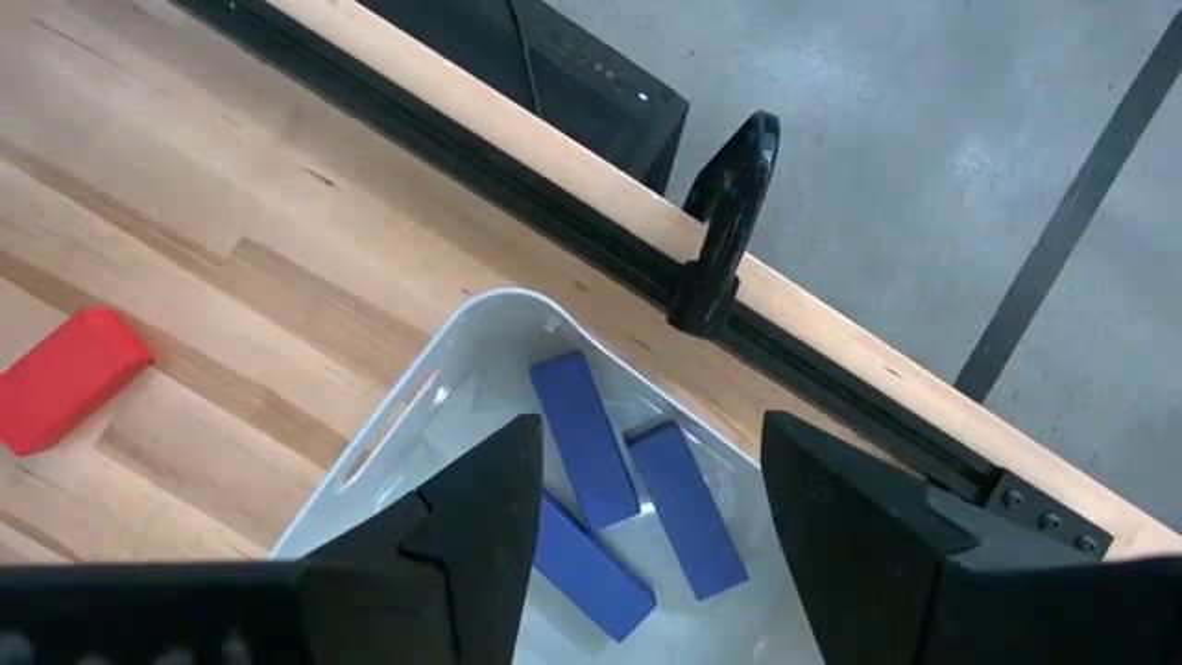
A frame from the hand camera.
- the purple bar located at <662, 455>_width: 1.0 in
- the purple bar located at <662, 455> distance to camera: 10.5 in
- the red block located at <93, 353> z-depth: 9.8 in
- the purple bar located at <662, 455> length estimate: 3.1 in
